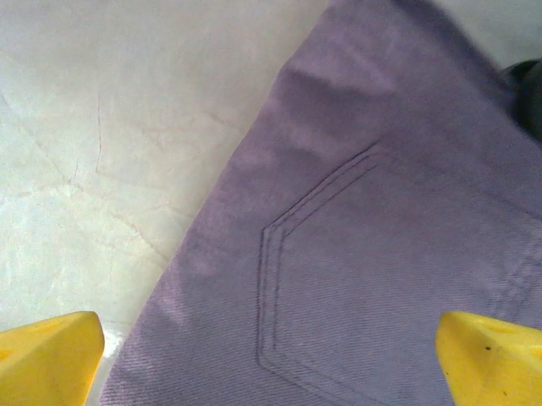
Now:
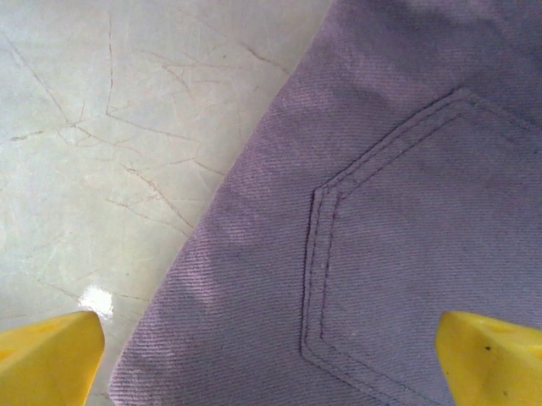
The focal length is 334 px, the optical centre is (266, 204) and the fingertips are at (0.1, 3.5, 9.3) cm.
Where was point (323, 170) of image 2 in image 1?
[270, 213]
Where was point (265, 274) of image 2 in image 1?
[226, 298]
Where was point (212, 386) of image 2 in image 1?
[185, 391]
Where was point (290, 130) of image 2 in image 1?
[242, 182]
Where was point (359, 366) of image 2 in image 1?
[307, 370]
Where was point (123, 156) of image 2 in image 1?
[110, 205]
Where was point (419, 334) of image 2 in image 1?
[356, 342]
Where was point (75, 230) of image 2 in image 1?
[70, 268]
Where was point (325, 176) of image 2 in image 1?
[272, 217]
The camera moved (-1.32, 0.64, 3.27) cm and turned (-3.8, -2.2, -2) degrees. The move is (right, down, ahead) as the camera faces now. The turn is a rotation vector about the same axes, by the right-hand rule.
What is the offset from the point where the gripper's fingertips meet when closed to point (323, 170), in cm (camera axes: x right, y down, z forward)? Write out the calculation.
Same point in image 1: (270, 213)
Lens distortion: small
Corrected for the turn = (270, 213) rotated by (3.8, 2.2, 2) degrees = (283, 191)
Parallax in x = 283 - 323 = -40 px
Pixels from centre = 283 - 266 = 17 px
Depth = (focal length * move right - pixels from centre * move ahead) / parallax = (334 * (-1.32) - 17 * 3.27) / (-40) = (-440.88 - 55.59) / (-40) = -496.47 / (-40) = 12.4 cm
Right of the camera = (x - centre x) * depth / focal length = (323 - 266) * 12.4 / 334 = 2.1 cm
Down from the camera = (y - centre y) * depth / focal length = (170 - 204) * 12.4 / 334 = -1.3 cm
From the fingertips = (right, down, depth) - fingertips = (2.1, -1.3, 12.4) - (0.1, 3.5, 9.3) = (2.0, -4.8, 3.1) cm
If I closed now, would that point be between the fingertips? no
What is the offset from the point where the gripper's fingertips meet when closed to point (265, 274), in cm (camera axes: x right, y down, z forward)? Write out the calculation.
Same point in image 1: (226, 298)
Lens distortion: small
Corrected for the turn = (226, 298) rotated by (3.8, 2.2, 2) degrees = (237, 273)
Parallax in x = 237 - 265 = -28 px
Pixels from centre = 237 - 266 = -29 px
Depth = (focal length * move right - pixels from centre * move ahead) / parallax = (334 * (-1.32) - (-29) * 3.27) / (-28) = (-440.88 - (-94.83)) / (-28) = -346.05 / (-28) = 12.4 cm
Right of the camera = (x - centre x) * depth / focal length = (265 - 266) * 12.4 / 334 = 0.0 cm
Down from the camera = (y - centre y) * depth / focal length = (274 - 204) * 12.4 / 334 = 2.6 cm
From the fingertips = (right, down, depth) - fingertips = (0.0, 2.6, 12.4) - (0.1, 3.5, 9.3) = (-0.1, -0.9, 3.1) cm
If I closed now, would that point be between the fingertips? no
